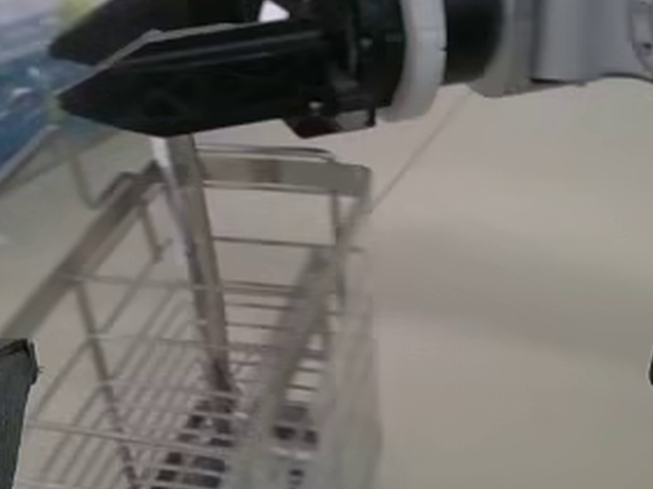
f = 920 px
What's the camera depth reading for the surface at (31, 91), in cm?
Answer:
approximately 63.7 centimetres
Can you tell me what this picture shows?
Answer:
A black robot gripper reaches over a silver wire basket with a long metal piece standing in it.
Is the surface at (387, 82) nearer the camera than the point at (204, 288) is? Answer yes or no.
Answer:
yes
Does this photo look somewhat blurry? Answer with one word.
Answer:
Yes
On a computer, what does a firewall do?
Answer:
Filters network traffic
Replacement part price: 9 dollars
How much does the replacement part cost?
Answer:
The replacement part costs 9 dollars.
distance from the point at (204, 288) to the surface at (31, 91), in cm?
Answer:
approximately 36.7 centimetres
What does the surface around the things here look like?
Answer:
Plain, pale off-white
